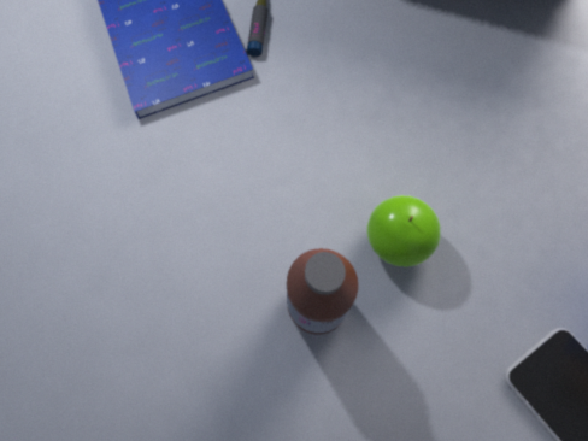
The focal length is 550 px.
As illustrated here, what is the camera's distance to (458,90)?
62.6cm

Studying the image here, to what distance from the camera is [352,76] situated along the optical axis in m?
0.631

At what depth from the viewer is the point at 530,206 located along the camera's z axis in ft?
1.913

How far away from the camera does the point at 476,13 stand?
0.659 m

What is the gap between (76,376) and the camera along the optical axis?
1.719 feet

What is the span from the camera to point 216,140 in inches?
23.79

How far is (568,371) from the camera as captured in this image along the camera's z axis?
0.526 m

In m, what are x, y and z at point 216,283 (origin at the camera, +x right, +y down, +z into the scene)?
(-0.080, 0.063, 0.554)

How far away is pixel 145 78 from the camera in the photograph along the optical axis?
0.608 meters

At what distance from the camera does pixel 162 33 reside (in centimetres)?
62.8
